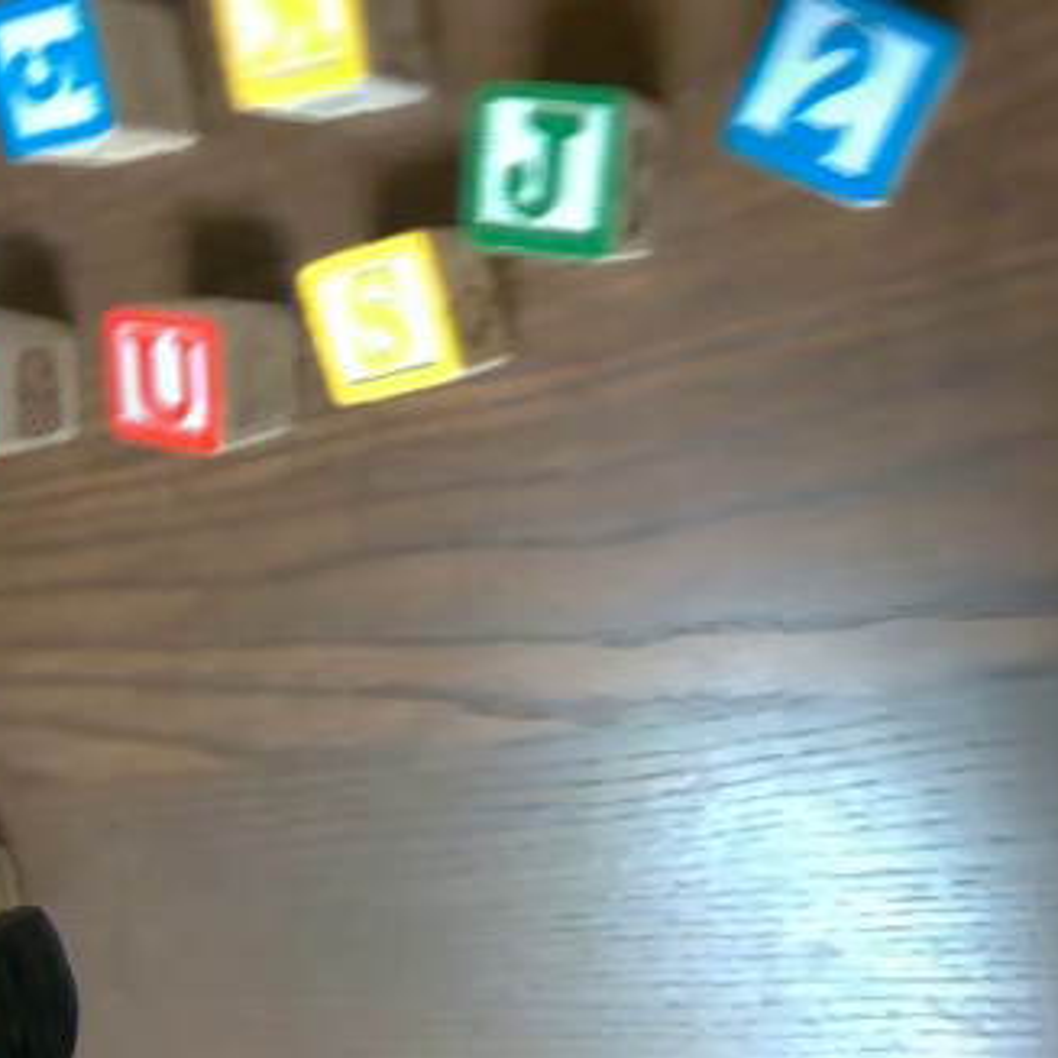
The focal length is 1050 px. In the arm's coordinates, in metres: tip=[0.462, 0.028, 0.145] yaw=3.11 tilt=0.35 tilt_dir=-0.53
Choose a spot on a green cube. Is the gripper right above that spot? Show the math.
Green cube: pixel (564, 140)
Spot straight below the gripper: (779, 564)
Offset right in the picture ≈ -0.039 m
Offset up in the picture ≈ 0.086 m
Picture right, in the arm's axes = (cos(yaw), sin(yaw)) = (cos(3.11), sin(3.11)) = (-1.000, 0.032)
Picture up, in the arm's axes = (-sin(yaw), cos(yaw)) = (-0.032, -1.000)
Move = offset right × picture right + offset up × picture up = -0.039 × (-1.000, 0.032) + 0.086 × (-0.032, -1.000) = (0.036, -0.087) m
New position = tip + move = (0.462, 0.028) + (0.036, -0.087) = (0.498, -0.059) m
Length of the move = √(0.036² + (-0.087)²) = 0.094 m
Lined up (within 0.02 m)? 0.094 ≥ 0.02, so no
